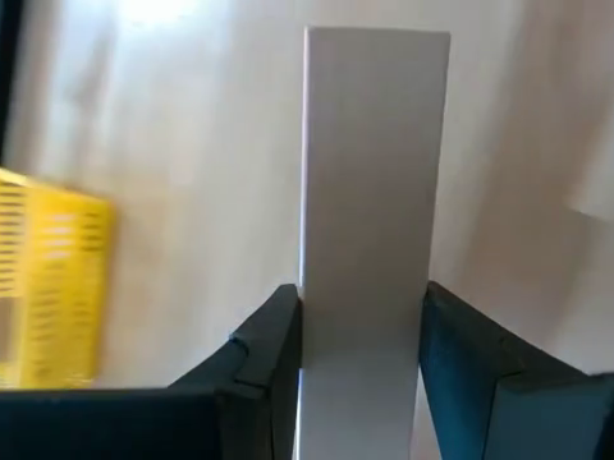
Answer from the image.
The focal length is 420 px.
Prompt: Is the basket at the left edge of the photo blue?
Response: No, the basket at the left edge is yellow.

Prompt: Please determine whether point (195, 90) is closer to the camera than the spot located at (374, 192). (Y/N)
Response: N

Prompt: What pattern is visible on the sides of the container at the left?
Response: Rows of slot-like openings.

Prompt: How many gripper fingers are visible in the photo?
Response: Two gripper fingers.

